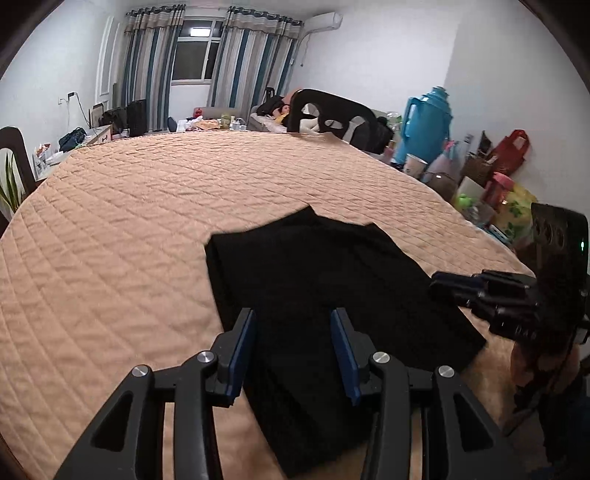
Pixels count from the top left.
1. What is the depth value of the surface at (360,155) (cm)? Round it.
The surface at (360,155) is at a depth of 63 cm.
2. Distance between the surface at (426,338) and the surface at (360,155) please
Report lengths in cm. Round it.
The surface at (426,338) and the surface at (360,155) sit about 61 cm from each other.
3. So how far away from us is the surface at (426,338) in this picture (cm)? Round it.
From where the picture was taken, the surface at (426,338) is about 16 cm away.
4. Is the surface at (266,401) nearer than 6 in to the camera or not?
yes
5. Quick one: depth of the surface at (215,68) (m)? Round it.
The estimated depth of the surface at (215,68) from the camera is 2.79 m.
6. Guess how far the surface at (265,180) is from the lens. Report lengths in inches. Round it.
Along the camera's viewing axis, the surface at (265,180) is 14 in out.
